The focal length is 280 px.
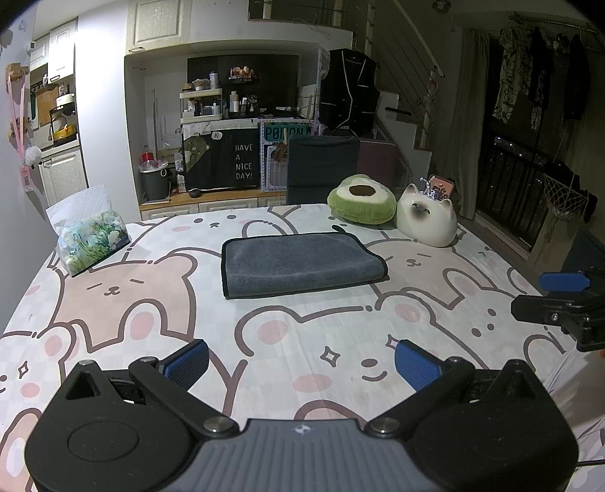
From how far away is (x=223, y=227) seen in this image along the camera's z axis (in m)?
0.667

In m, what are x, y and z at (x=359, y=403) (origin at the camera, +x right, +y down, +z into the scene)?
(0.072, 0.158, 0.323)

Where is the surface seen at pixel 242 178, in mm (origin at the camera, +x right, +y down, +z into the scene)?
(-482, -807, 2187)

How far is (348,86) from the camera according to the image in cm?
177.6

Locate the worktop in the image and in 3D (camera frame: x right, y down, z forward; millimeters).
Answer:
(310, 352), at (12, 106, 387)

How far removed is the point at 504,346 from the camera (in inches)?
15.56

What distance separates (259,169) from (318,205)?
5.159 feet

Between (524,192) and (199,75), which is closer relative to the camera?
(199,75)

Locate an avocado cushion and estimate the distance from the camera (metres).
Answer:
[362,198], 0.665 metres

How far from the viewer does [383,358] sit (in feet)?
1.252

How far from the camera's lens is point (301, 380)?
0.348 metres

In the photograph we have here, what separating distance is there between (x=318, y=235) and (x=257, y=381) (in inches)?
15.06

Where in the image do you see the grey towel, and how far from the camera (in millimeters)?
(303, 264), 537 millimeters

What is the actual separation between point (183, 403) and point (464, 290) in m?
0.586

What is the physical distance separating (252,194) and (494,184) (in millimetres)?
2560

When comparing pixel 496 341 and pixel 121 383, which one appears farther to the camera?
pixel 496 341

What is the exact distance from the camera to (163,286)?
480 millimetres

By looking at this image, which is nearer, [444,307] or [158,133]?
[444,307]

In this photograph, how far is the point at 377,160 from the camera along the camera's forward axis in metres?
2.018

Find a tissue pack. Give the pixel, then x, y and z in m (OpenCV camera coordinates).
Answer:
(89,237), at (-0.476, -0.089, 0.498)

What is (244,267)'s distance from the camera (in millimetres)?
517
